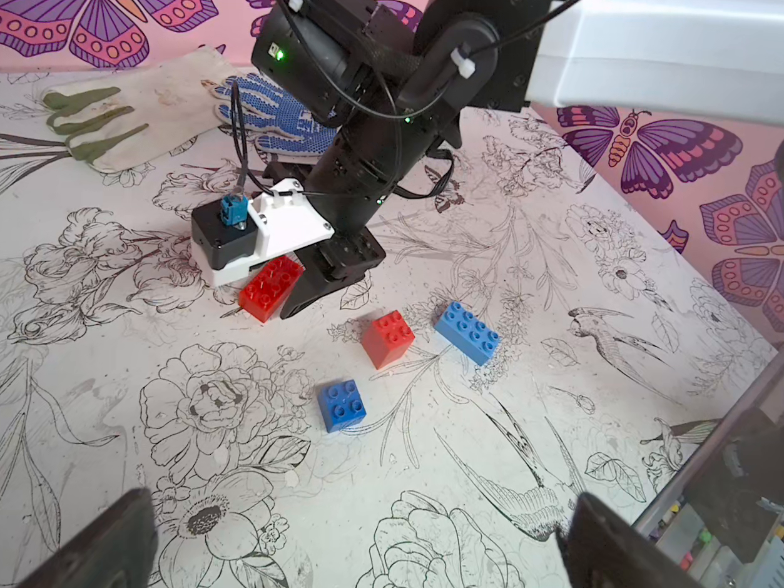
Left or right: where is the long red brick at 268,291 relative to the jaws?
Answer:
left
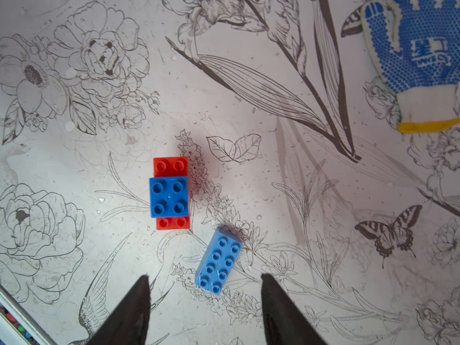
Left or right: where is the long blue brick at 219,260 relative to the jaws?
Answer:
right
